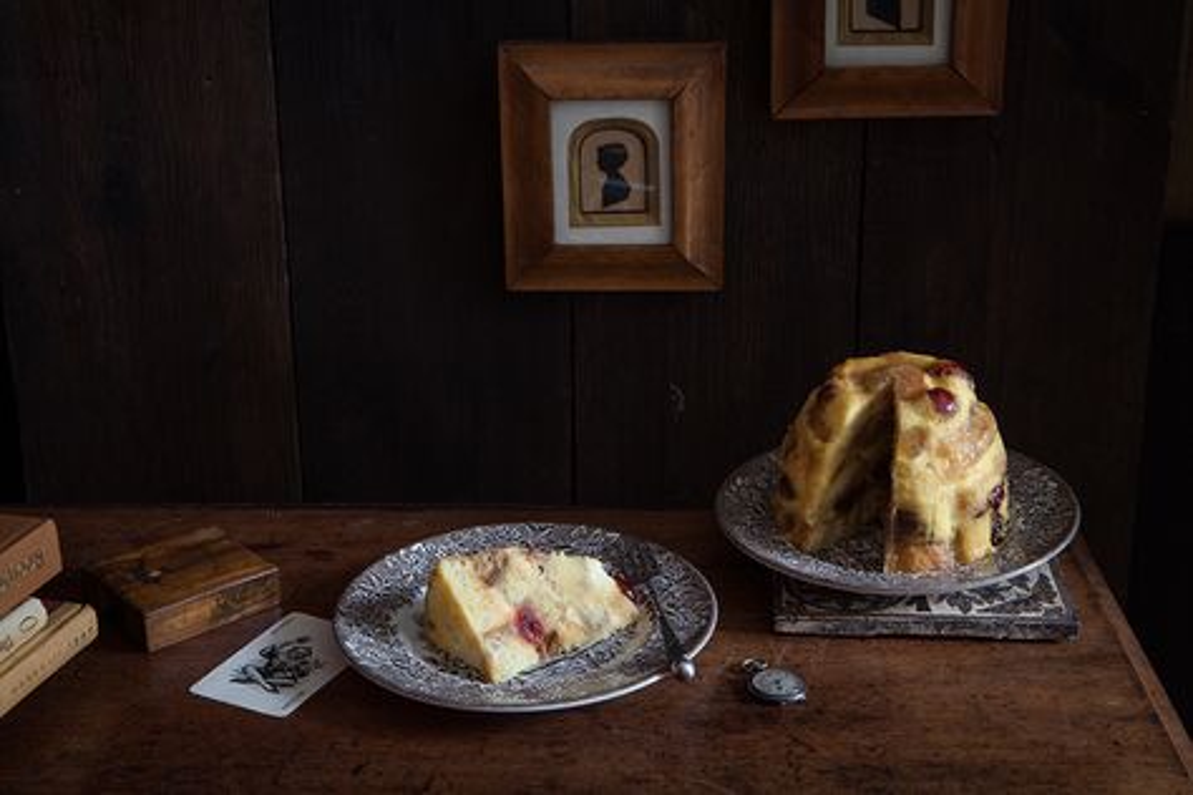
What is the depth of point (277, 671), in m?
1.15
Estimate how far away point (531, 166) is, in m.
1.56
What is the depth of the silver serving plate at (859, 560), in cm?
123.4
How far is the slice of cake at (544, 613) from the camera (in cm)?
114.3
